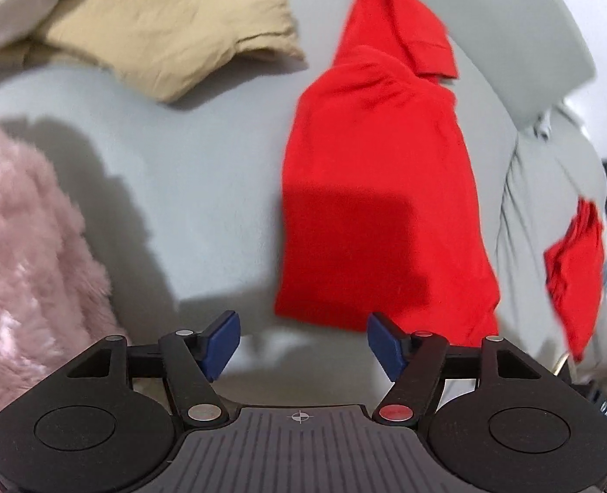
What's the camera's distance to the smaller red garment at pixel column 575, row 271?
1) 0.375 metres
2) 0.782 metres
1
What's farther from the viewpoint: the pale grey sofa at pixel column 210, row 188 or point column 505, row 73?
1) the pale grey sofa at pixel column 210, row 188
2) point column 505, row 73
2
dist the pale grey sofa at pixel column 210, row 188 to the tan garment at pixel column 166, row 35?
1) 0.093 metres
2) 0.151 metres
1
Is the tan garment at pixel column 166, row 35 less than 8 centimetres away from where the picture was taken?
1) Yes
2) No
2
